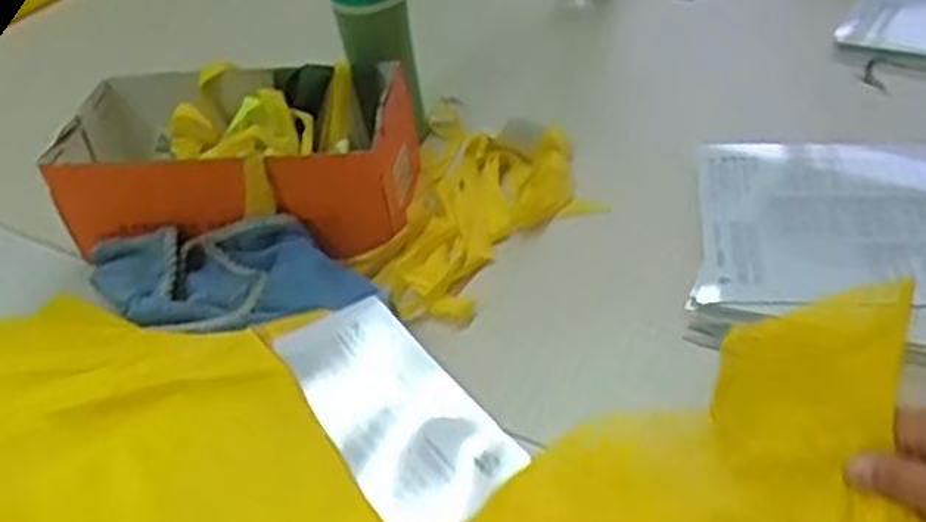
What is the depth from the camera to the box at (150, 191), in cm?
84.6
